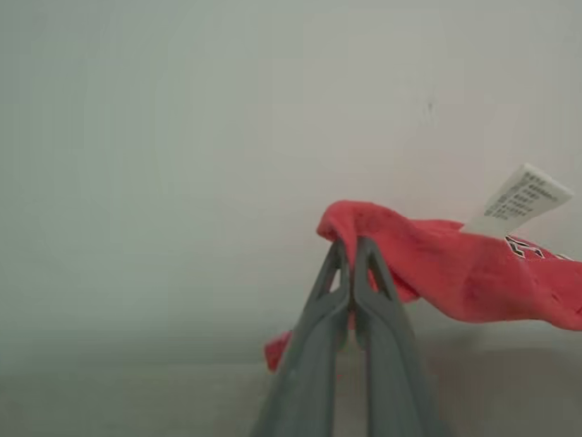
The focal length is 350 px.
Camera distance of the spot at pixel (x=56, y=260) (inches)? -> 15.1 in, roughly.
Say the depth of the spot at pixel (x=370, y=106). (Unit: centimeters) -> I'd say 32.1 cm.
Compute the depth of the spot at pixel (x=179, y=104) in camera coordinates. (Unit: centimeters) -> 31.7 cm.
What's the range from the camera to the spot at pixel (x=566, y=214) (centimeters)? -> About 38.7 cm from the camera.
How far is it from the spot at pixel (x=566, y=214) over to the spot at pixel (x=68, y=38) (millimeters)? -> Just about 549 mm.
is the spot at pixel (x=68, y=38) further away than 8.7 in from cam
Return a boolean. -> True
